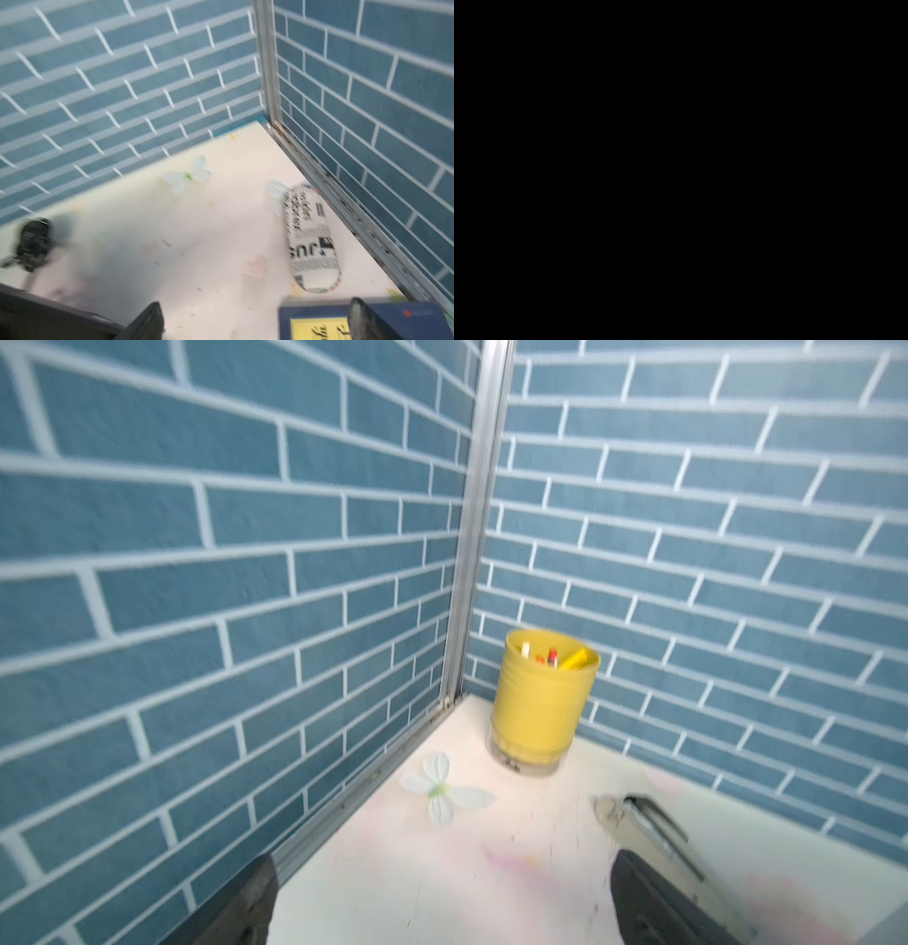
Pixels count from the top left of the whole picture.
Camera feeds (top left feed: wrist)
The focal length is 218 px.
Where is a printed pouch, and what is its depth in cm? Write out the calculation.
Location: (308, 242)
Opposite edges: (297, 185), (321, 292)
Size in pixels = √((321 − 297)² + (292 − 185)²) = 110 px
True size ≈ 16.2 cm
Distance = focal length × true size / size in pixels = 218 × 16.2 / 110 = 32.1 cm
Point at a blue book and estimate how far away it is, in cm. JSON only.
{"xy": [312, 336], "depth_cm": 25.9}
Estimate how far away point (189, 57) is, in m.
0.442
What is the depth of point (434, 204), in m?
0.265
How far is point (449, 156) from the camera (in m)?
0.226
